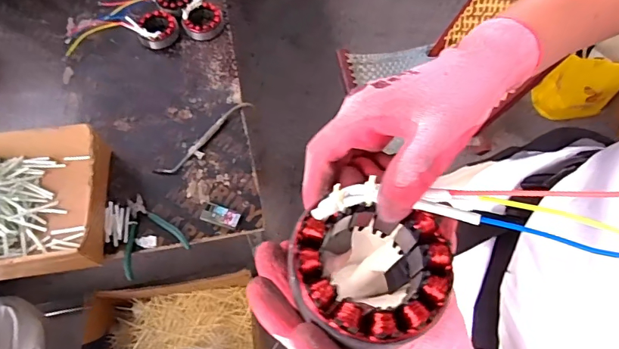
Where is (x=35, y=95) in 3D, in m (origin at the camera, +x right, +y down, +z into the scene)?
(-0.579, -0.168, 0.909)

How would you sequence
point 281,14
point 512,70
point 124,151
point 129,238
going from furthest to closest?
point 281,14
point 124,151
point 129,238
point 512,70

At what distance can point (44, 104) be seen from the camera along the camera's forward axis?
896 mm

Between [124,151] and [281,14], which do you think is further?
[281,14]

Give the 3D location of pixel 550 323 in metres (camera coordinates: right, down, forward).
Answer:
(0.176, 0.109, 0.313)

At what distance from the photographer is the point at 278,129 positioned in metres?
1.512

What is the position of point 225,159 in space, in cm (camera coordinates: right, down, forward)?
(-16.3, -2.9, 83.1)

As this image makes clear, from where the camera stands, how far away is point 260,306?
0.729 ft

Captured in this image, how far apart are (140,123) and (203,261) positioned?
0.483m

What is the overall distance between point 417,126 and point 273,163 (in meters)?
1.235

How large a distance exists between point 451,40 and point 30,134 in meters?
0.953

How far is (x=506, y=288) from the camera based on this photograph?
352mm

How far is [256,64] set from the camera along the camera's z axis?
162.7 cm

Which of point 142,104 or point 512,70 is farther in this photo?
point 142,104

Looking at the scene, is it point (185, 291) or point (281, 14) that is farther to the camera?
point (281, 14)

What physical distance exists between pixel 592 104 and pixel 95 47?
1.540 metres

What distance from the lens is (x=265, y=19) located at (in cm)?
171.9

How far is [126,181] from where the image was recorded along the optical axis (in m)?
0.810

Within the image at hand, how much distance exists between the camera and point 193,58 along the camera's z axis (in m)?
0.941

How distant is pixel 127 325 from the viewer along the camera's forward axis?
1040 mm

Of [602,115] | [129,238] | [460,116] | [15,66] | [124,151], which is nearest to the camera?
[460,116]

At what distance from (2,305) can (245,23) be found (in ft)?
4.136

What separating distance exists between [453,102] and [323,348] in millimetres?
146
